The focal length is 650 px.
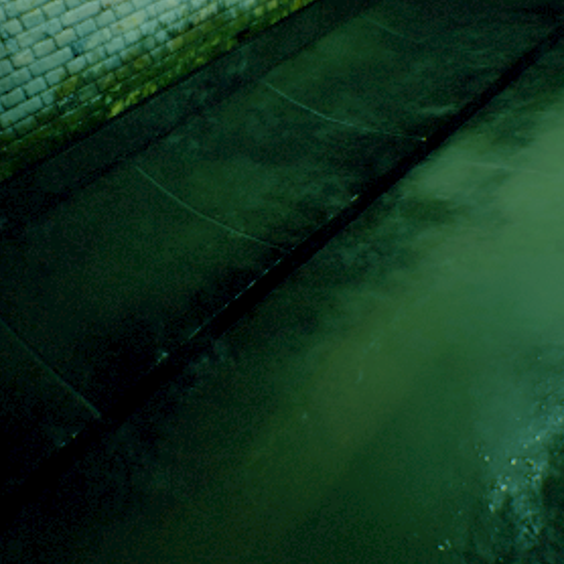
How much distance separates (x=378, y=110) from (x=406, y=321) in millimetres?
1948

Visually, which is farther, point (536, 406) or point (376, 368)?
point (376, 368)

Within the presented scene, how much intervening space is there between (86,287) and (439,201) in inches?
77.4

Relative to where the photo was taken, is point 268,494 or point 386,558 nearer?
point 386,558

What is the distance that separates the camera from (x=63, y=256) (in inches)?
139

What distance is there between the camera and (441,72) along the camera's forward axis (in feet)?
15.5

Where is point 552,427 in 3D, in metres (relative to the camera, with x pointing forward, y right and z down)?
(2.48, 0.87, 0.45)

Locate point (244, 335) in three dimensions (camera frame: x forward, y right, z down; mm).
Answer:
(3169, -198, 236)

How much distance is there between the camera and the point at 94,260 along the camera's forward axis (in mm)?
3528

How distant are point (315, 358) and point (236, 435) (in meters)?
0.49

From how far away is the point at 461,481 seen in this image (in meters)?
2.38

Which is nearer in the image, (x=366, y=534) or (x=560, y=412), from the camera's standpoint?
(x=366, y=534)

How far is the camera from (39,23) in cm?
348

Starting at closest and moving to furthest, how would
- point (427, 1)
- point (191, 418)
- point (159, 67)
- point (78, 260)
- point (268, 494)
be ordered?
1. point (268, 494)
2. point (191, 418)
3. point (78, 260)
4. point (159, 67)
5. point (427, 1)

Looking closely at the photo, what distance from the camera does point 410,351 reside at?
2.87 meters

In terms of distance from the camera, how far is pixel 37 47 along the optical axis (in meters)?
3.52

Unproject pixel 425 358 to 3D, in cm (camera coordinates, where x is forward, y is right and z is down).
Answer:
(283, 54, 28)

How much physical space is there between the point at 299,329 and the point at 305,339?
8cm

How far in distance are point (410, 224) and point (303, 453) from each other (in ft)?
4.94

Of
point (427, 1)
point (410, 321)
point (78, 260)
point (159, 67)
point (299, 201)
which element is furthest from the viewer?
point (427, 1)

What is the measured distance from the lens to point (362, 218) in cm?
374

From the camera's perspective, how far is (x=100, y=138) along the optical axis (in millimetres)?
3904

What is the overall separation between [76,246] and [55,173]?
523 millimetres
